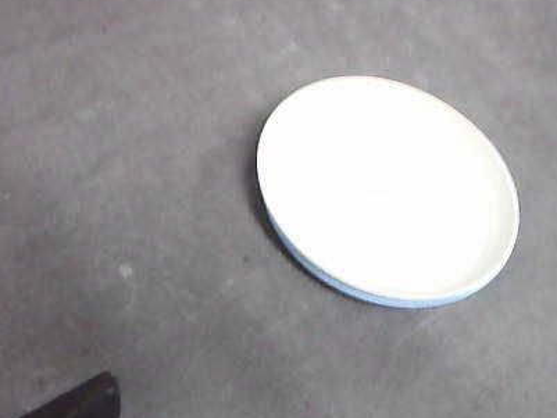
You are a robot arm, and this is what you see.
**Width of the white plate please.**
203 mm

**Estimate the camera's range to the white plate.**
492 mm

